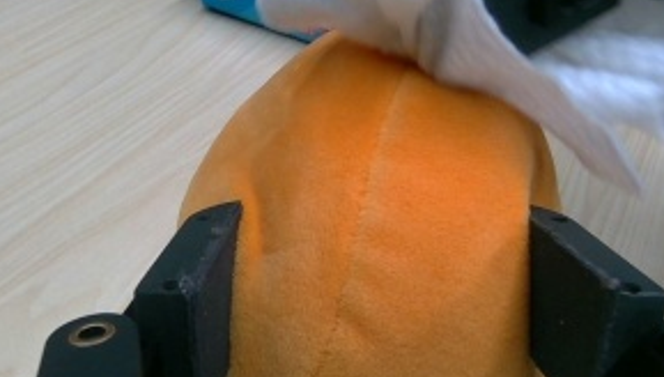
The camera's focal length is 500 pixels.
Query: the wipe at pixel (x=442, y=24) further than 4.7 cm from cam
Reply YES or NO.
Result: YES
